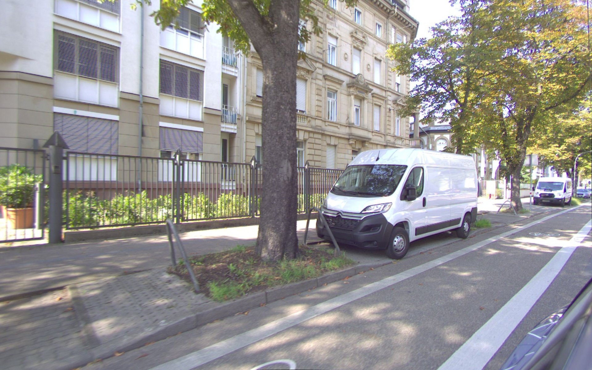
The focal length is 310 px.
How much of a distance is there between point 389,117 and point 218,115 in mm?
16638

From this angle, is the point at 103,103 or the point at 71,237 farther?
the point at 103,103

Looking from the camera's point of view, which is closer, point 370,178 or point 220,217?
point 370,178

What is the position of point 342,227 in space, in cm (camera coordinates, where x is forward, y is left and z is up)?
(671, -111, -97)

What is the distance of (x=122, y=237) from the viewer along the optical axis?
721 centimetres

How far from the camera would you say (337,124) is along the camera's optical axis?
72.8 feet

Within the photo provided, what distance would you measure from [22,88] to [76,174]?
10.7ft

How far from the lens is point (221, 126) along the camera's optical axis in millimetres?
15974

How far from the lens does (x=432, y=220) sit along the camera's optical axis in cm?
752

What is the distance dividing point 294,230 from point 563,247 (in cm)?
673

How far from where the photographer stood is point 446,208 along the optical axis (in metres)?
8.10

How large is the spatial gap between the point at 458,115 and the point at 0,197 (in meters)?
14.3

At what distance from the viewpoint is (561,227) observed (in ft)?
36.6

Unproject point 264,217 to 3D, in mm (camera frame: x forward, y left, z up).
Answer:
(5258, 474, -603)

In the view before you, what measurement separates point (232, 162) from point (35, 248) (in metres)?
5.16

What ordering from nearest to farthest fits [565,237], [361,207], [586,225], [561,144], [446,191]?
[361,207], [446,191], [565,237], [586,225], [561,144]

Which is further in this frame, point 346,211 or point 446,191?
point 446,191

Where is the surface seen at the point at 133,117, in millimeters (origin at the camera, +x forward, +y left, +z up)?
(13036, 6763, 2647)

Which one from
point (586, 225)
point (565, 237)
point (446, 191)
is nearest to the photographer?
point (446, 191)

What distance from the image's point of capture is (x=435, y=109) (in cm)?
1341

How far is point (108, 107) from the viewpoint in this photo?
1243 centimetres

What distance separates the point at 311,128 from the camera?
1997 cm

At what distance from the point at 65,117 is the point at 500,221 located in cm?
1817
